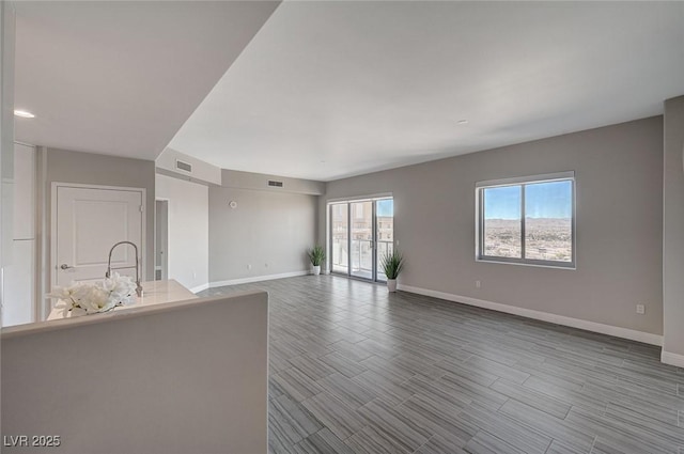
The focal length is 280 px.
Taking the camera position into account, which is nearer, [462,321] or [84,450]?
[84,450]

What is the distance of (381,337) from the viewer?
11.8 ft

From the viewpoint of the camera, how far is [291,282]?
278 inches

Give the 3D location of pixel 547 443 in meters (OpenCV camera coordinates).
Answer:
(1.36, 1.43, 1.85)

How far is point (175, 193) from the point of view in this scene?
17.7 ft

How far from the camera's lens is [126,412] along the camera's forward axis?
104 centimetres

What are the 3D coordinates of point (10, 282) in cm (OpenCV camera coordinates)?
(-352, 59, 297)

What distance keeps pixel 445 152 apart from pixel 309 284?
4.22 meters

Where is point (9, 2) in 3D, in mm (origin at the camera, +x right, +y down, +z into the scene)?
(-1345, -907, 1129)

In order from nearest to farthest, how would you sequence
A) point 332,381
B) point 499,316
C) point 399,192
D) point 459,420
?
point 459,420 < point 332,381 < point 499,316 < point 399,192

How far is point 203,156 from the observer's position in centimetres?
510

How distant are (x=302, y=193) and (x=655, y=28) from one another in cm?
703

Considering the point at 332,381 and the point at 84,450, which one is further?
the point at 332,381

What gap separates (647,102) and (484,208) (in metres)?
2.38

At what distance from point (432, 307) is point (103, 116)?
16.4ft

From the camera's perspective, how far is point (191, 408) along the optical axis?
47.3 inches

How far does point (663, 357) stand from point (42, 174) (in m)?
7.09

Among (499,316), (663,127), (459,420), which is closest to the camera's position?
(459,420)

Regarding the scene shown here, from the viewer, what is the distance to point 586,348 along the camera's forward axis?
3.22 metres

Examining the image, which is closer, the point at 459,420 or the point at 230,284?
the point at 459,420

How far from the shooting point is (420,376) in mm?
2662

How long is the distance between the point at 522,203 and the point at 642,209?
1.36 m

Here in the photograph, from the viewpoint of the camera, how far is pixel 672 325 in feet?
9.48
